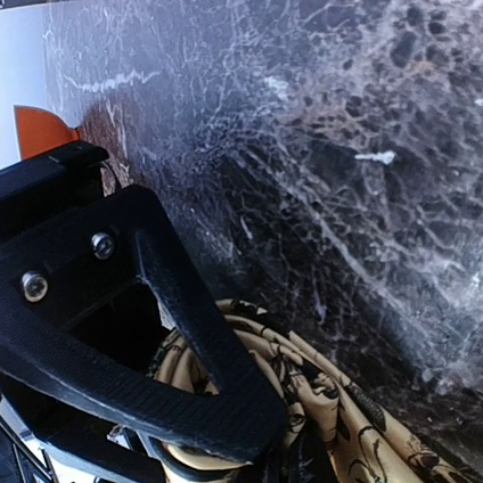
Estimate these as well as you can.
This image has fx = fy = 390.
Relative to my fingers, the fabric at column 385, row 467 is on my right.
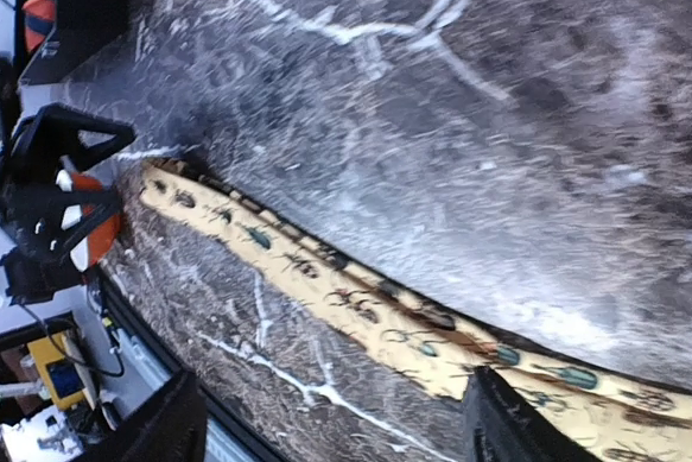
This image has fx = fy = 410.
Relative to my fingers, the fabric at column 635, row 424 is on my right.
